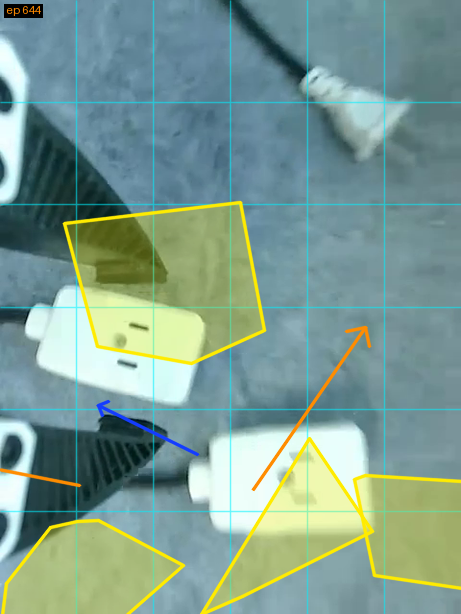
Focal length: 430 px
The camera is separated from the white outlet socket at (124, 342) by 150 millimetres.
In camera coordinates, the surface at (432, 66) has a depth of 202 millimetres.
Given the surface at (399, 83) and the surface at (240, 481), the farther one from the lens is the surface at (399, 83).
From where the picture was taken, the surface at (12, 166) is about 76 millimetres away.
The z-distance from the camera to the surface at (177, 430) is 166 millimetres.
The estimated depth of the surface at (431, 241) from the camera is 193 millimetres.
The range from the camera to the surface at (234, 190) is 182 millimetres.
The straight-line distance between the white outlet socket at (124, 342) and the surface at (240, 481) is 64 millimetres.
